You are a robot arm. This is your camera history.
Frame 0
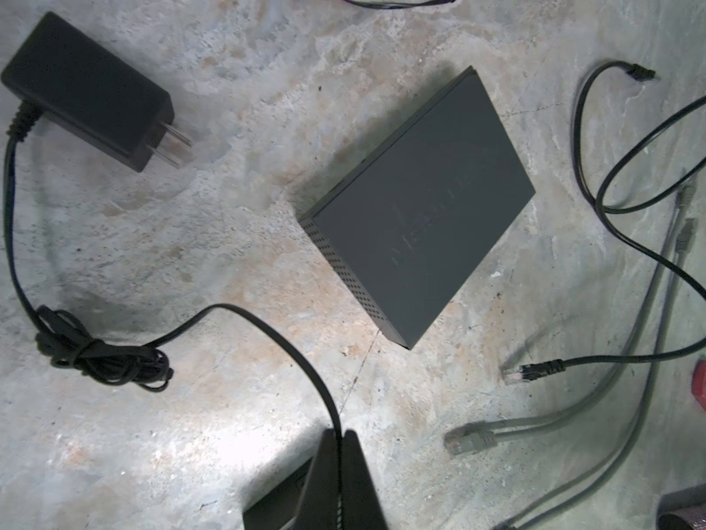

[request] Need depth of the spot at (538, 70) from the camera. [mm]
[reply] 285 mm.
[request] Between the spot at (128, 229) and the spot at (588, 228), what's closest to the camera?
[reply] The spot at (128, 229).
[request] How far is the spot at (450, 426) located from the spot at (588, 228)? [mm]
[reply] 237 mm.
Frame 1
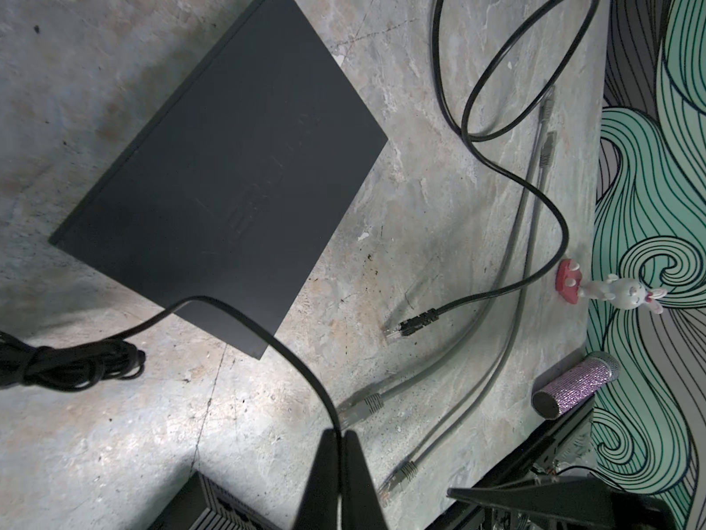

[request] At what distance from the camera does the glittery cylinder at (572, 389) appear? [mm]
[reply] 449 mm.
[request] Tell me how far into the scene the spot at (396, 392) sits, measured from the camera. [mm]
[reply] 251 mm.
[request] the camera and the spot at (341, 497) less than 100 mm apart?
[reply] Yes.
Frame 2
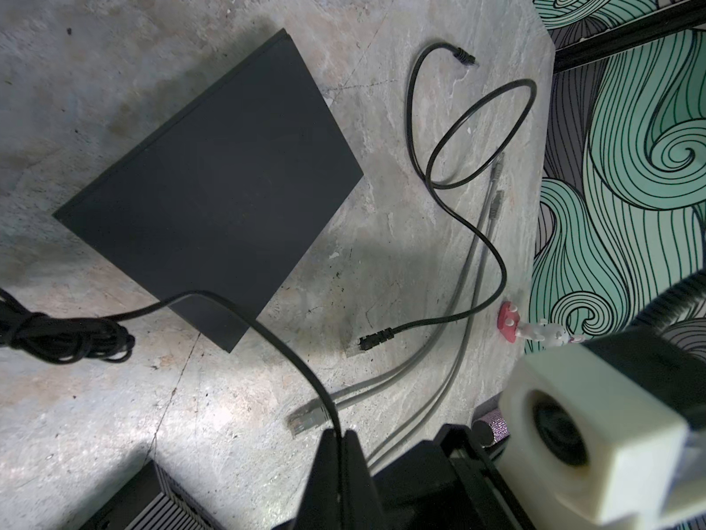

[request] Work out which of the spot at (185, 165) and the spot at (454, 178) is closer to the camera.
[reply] The spot at (185, 165).
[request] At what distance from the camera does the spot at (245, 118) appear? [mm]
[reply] 169 mm.
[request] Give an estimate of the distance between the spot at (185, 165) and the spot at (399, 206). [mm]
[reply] 212 mm.
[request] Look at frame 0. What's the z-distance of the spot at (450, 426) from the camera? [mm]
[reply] 237 mm.
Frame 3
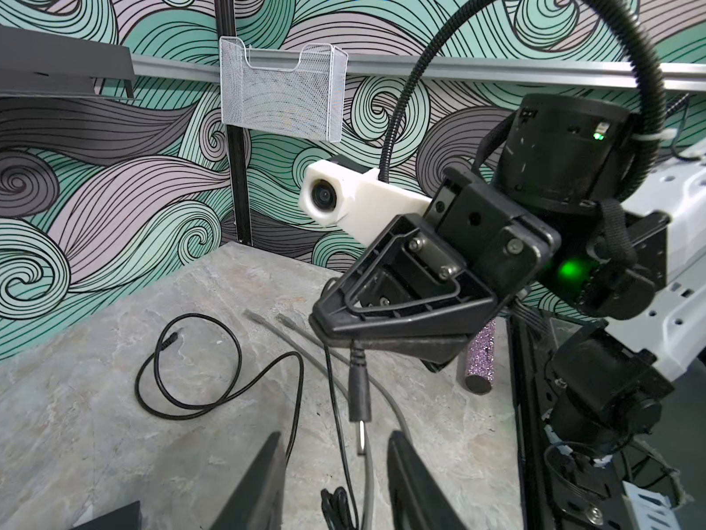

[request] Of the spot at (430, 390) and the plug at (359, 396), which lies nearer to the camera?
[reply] The plug at (359, 396).
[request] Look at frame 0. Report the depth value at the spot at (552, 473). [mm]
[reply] 290 mm.
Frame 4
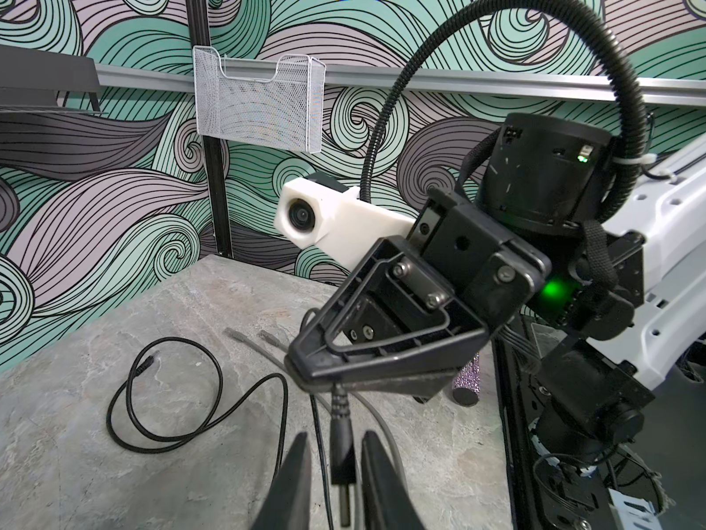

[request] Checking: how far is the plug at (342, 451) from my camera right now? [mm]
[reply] 90 mm.
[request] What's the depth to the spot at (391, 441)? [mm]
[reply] 380 mm.
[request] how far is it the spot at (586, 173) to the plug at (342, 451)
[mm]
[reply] 159 mm.
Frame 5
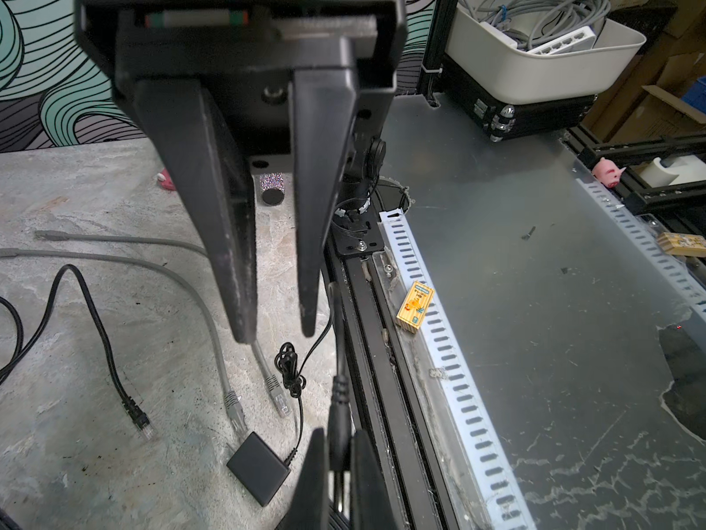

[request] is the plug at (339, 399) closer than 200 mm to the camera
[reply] Yes.
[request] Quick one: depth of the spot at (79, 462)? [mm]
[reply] 273 mm.
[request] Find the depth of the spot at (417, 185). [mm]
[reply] 524 mm.
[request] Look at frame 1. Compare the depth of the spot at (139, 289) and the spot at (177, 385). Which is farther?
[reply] The spot at (177, 385).
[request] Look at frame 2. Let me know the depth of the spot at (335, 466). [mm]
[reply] 74 mm.
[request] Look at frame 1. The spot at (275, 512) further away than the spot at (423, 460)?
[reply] No.
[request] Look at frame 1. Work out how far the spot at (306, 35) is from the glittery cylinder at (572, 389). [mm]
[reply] 531 mm.
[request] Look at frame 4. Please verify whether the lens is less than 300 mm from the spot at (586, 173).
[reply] Yes.
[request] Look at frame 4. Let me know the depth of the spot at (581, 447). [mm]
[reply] 341 mm.
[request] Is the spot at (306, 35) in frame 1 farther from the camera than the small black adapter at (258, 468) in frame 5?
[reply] No.
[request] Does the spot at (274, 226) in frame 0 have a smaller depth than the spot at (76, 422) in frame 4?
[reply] Yes.
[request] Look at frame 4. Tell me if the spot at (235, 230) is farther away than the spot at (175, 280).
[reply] Yes.
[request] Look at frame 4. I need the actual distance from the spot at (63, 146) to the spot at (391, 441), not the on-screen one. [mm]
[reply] 663 mm.
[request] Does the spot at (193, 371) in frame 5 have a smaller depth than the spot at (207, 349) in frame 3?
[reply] Yes.
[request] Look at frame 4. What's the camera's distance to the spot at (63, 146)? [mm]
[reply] 463 mm.
